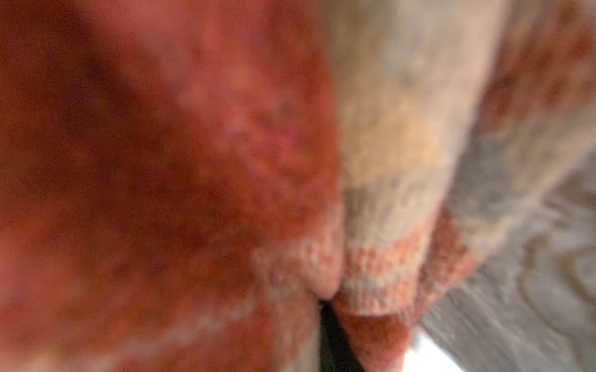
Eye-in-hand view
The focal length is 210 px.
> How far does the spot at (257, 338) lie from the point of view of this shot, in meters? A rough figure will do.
Approximately 0.05 m.
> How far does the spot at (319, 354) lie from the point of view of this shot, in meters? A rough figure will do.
Approximately 0.06 m.
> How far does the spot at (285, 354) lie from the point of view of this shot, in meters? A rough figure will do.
Approximately 0.05 m.
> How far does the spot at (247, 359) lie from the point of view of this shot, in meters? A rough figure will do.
Approximately 0.05 m.
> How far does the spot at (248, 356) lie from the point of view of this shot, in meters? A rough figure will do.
Approximately 0.05 m.
